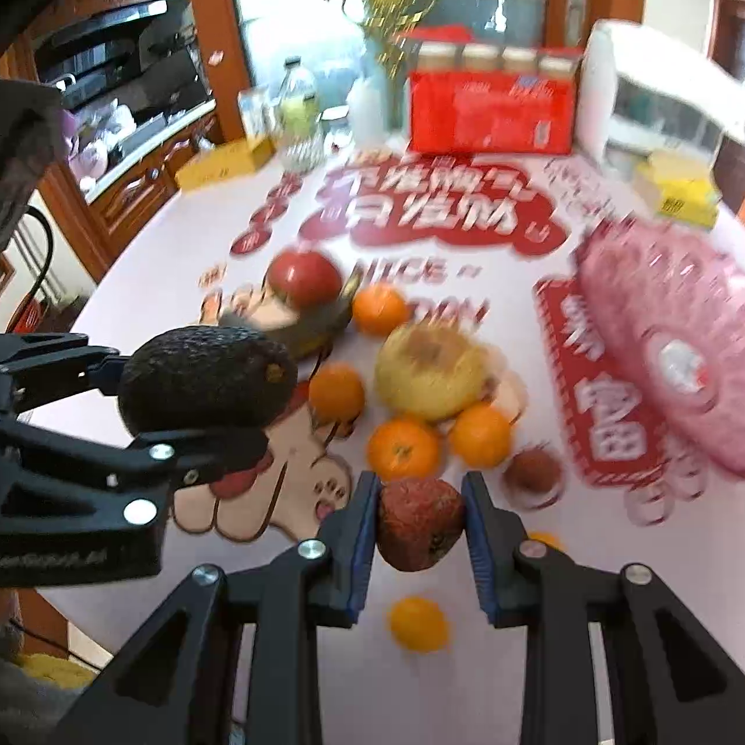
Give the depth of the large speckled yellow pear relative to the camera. About 8.0 inches.
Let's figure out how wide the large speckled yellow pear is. I'd estimate 2.8 inches.
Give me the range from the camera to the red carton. It's roughly 16.9 inches from the lens.
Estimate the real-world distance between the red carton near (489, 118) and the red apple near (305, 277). Somewhere around 16.6 inches.
